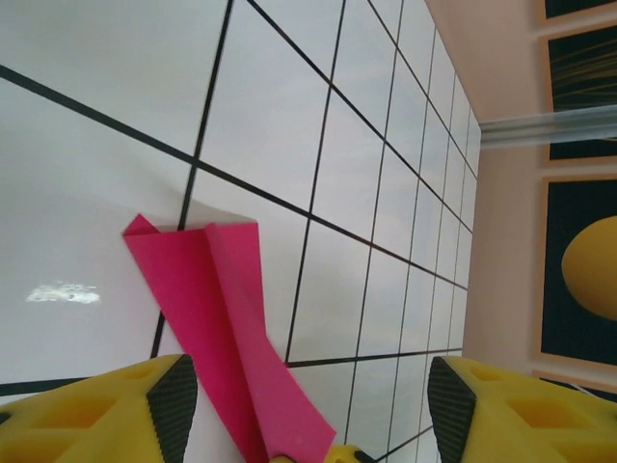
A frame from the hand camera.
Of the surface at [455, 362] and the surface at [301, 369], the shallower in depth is the surface at [455, 362].
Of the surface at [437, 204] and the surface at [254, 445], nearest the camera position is the surface at [254, 445].
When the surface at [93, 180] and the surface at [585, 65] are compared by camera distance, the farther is the surface at [585, 65].
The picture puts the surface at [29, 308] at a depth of 12.9 cm.
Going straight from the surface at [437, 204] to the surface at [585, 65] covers 31.7 cm.
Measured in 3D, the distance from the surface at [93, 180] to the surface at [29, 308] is 5.0 cm.
